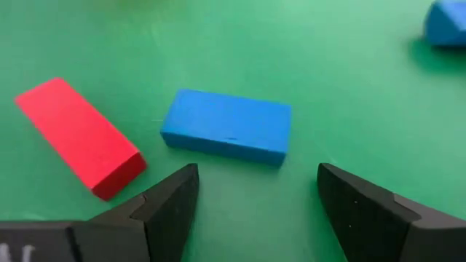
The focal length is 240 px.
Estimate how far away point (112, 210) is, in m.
0.062
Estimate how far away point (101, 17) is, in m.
0.195
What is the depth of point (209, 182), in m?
0.112
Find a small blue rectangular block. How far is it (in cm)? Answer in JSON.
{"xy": [226, 127], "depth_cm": 11.1}
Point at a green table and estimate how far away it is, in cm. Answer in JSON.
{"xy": [218, 44], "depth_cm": 17.6}
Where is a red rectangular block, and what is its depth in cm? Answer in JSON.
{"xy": [79, 136], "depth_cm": 10.8}
